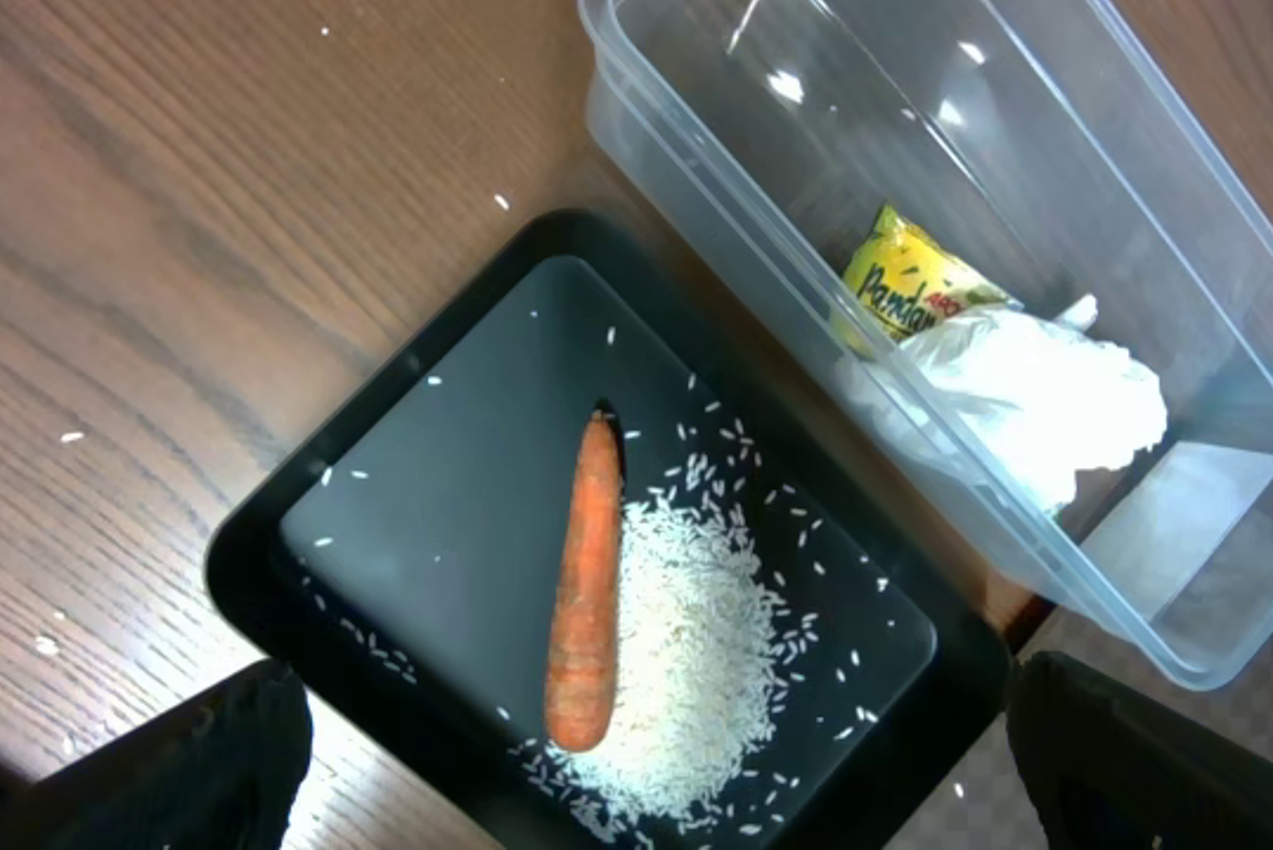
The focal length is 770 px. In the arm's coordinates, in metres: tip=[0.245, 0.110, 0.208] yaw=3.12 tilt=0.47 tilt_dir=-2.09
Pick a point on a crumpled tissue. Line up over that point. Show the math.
Crumpled tissue: pixel (1025, 403)
Going straight down, the gripper lands at: (522, 483)
Error right in the picture ≈ 0.192 m
Error up in the picture ≈ 0.033 m
Picture right, in the arm's axes = (cos(yaw), sin(yaw)) = (cos(3.12), sin(3.12)) = (-1.000, 0.022)
Picture up, in the arm's axes = (-sin(yaw), cos(yaw)) = (-0.022, -1.000)
Move = error right * picture right + error up * picture up = 0.192 * (-1.000, 0.022) + 0.033 * (-0.022, -1.000) = (-0.193, -0.029) m
Target = tip + move = (0.245, 0.110) + (-0.193, -0.029) = (0.052, 0.081) m
Distance to move = sqrt((-0.193)^2 + (-0.029)^2) = 0.195 m
Lined up before the move (within 0.02 m)? 0.195 >= 0.02, so no
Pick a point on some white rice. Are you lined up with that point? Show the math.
White rice: pixel (682, 638)
Going straight down, the gripper lands at: (522, 483)
Error right in the picture ≈ 0.066 m
Error up in the picture ≈ -0.068 m
Picture right, in the arm's axes = (cos(yaw), sin(yaw)) = (cos(3.12), sin(3.12)) = (-1.000, 0.022)
Picture up, in the arm's axes = (-sin(yaw), cos(yaw)) = (-0.022, -1.000)
Move = error right * picture right + error up * picture up = 0.066 * (-1.000, 0.022) + (-0.068) * (-0.022, -1.000) = (-0.065, 0.069) m
Target = tip + move = (0.245, 0.110) + (-0.065, 0.069) = (0.180, 0.179) m
Distance to move = sqrt((-0.065)^2 + 0.069^2) = 0.095 m
Lined up (within 0.02 m)? 0.095 >= 0.02, so no
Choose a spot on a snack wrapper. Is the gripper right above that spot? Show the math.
Snack wrapper: pixel (909, 287)
Going straight down, the gripper lands at: (522, 483)
Error right in the picture ≈ 0.161 m
Error up in the picture ≈ 0.082 m
Picture right, in the arm's axes = (cos(yaw), sin(yaw)) = (cos(3.12), sin(3.12)) = (-1.000, 0.022)
Picture up, in the arm's axes = (-sin(yaw), cos(yaw)) = (-0.022, -1.000)
Move = error right * picture right + error up * picture up = 0.161 * (-1.000, 0.022) + 0.082 * (-0.022, -1.000) = (-0.163, -0.078) m
Target = tip + move = (0.245, 0.110) + (-0.163, -0.078) = (0.082, 0.032) m
Distance to move = sqrt((-0.163)^2 + (-0.078)^2) = 0.181 m
Lined up (within 0.02 m)? 0.181 >= 0.02, so no
